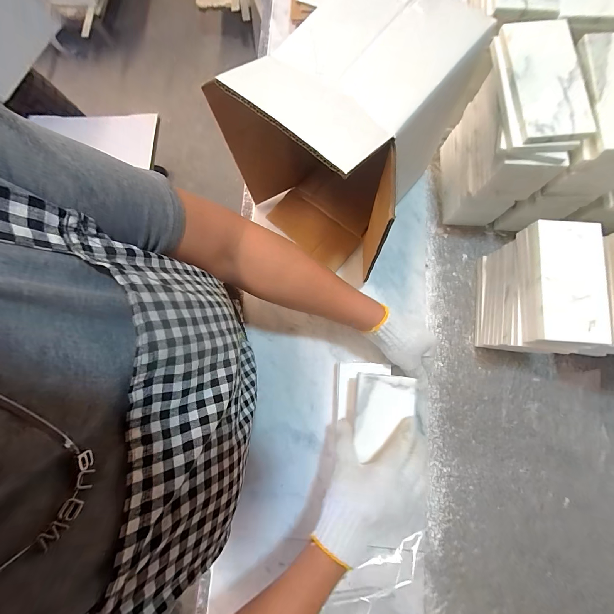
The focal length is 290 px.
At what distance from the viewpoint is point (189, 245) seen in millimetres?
267

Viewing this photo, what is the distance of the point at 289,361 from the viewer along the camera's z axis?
46.6cm

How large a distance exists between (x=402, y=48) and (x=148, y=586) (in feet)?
1.548

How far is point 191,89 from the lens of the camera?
5.494ft

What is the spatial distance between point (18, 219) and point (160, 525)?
0.600 feet

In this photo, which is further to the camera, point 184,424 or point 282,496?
point 282,496

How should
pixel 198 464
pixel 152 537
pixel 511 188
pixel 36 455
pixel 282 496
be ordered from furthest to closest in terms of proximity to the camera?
pixel 282 496 > pixel 511 188 > pixel 198 464 > pixel 152 537 > pixel 36 455

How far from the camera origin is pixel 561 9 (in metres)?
0.345

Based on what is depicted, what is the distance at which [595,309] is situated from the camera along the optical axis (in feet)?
1.095

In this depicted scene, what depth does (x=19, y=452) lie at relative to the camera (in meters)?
0.126

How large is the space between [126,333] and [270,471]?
1.179 feet

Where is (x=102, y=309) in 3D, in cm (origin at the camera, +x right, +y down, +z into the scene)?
(-11.2, 0.1, 15.9)

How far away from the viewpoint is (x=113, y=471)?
158 millimetres

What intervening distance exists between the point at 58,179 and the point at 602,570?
2.503 feet

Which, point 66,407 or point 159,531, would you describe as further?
point 159,531

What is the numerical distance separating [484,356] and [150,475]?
0.483 m

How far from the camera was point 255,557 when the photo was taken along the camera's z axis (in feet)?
1.366

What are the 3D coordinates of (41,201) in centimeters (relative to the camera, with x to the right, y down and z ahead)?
(-13.7, -5.4, 15.0)

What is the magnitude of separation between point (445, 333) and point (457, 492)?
24.1 centimetres

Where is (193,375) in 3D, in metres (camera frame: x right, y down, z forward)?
(-0.079, 0.048, 0.200)

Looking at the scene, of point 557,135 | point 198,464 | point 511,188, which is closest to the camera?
point 198,464

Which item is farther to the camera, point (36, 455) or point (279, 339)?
point (279, 339)

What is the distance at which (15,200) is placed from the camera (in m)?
0.143
